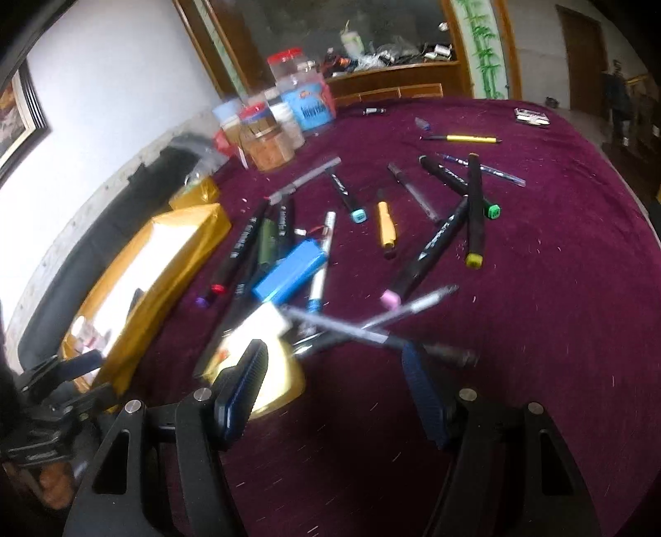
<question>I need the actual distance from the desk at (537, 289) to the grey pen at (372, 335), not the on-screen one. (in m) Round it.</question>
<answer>~0.13 m</answer>
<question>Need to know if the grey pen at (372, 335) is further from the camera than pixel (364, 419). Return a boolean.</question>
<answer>true</answer>
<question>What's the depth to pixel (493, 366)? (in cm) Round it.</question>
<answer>Close to 13 cm.</answer>
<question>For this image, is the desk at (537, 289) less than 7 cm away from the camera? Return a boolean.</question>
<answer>false</answer>
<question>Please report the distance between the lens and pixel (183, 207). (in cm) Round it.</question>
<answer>43 cm, roughly.</answer>
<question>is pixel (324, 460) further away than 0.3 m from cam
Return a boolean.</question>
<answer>false</answer>
